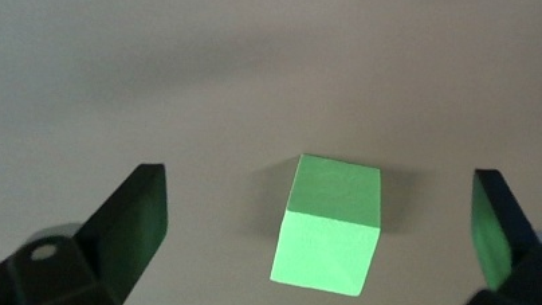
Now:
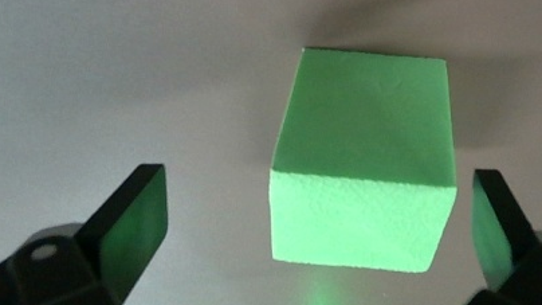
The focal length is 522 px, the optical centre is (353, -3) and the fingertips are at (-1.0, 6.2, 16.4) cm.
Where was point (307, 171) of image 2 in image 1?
[304, 211]
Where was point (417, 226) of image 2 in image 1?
[357, 256]
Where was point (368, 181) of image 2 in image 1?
[335, 220]
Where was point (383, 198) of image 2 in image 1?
[341, 232]
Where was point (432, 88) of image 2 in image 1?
[371, 182]
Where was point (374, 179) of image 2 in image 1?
[339, 219]
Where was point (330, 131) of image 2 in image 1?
[316, 195]
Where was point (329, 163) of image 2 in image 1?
[316, 208]
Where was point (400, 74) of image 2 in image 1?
[355, 173]
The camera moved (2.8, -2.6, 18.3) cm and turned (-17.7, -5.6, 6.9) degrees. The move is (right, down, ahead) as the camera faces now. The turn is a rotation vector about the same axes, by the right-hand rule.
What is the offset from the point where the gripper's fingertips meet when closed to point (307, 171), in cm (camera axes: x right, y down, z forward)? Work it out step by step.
Same point in image 1: (304, 211)
Lens distortion: small
With the camera's turn undone = (304, 211) rotated by (17.7, 5.6, -6.9) degrees = (372, 40)
Shift in y = 40 - 171 = -131 px
Pixels from centre = 40 - (-3) = 43 px
Depth = (focal length * move down - pixels from centre * move ahead) / shift = (522 * (-2.6) - 43 * 18.3) / (-131) = (-1357.2 - 786.9) / (-131) = -2144.1 / (-131) = 16.4 cm
Right of the camera = (x - centre x) * depth / focal length = (307 - 353) * 16.4 / 522 = -1.4 cm
Down from the camera = (y - centre y) * depth / focal length = (171 - (-3)) * 16.4 / 522 = 5.5 cm
Offset = (right, down, depth) - fingertips = (-1.4, 5.5, 16.4) - (-1.0, 6.2, 16.4) = (-0.4, -0.7, 0.0) cm
Would closing now pinch that exact spot? yes
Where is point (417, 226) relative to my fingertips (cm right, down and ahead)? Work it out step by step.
Same point in image 1: (357, 256)
Lens distortion: small
With the camera's turn undone = (357, 256) rotated by (17.7, 5.6, -6.9) degrees = (425, 73)
Shift in y = 73 - 226 = -153 px
Pixels from centre = 73 - (-3) = 76 px
Depth = (focal length * move down - pixels from centre * move ahead) / shift = (522 * (-2.6) - 76 * 18.3) / (-153) = (-1357.2 - 1390.8) / (-153) = -2748 / (-153) = 18.0 cm
Right of the camera = (x - centre x) * depth / focal length = (417 - 353) * 18.0 / 522 = 2.2 cm
Down from the camera = (y - centre y) * depth / focal length = (226 - (-3)) * 18.0 / 522 = 7.9 cm
Offset = (right, down, depth) - fingertips = (2.2, 7.9, 18.0) - (-1.0, 6.2, 16.4) = (3.2, 1.7, 1.6) cm
Would closing now pinch that exact spot? no
